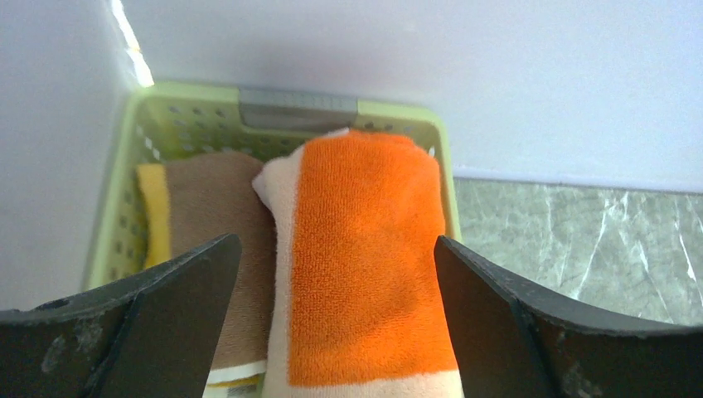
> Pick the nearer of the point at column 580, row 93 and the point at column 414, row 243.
the point at column 414, row 243
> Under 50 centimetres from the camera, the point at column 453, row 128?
yes
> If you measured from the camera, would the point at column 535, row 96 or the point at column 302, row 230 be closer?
the point at column 302, row 230
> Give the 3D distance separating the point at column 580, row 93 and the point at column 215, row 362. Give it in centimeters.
about 28.4 centimetres
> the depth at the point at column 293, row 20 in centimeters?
about 18.4 centimetres
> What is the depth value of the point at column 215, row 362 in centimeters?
about 17.8 centimetres
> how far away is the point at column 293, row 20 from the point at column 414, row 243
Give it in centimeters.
about 13.4 centimetres
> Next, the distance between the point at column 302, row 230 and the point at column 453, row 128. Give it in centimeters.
about 16.1 centimetres
